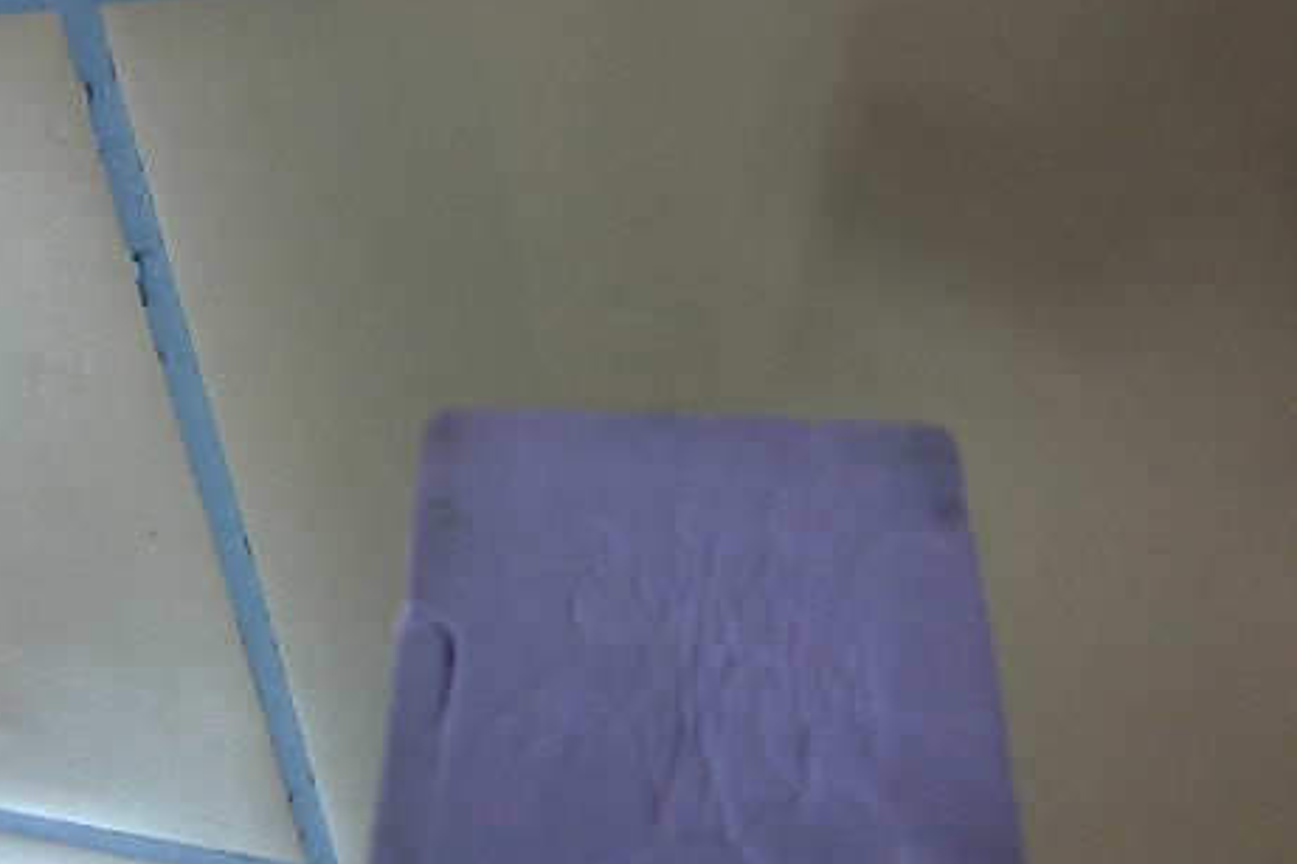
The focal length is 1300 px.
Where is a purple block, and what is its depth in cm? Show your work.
Position in the image: (696, 724)
Edge pixels: (396, 700), (998, 711)
Size in the image = sqrt((998 - 396)**2 + (711 - 700)**2) = 602 px
Real size ~ 5.8 cm
Depth = focal length * real size / size in the image = 1300 * 5.8 / 602 = 12.5 cm
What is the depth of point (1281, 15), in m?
0.18
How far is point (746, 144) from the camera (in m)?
0.22
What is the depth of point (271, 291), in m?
0.27
